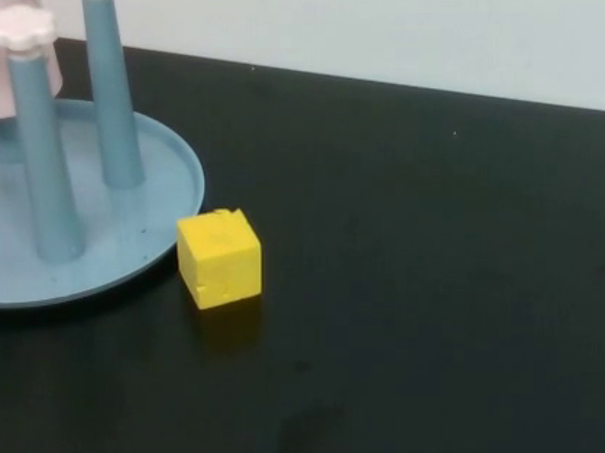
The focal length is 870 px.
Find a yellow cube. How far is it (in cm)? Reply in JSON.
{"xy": [220, 255], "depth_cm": 33.5}
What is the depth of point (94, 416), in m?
0.30
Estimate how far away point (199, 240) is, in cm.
33.9
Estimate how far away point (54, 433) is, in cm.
29.1
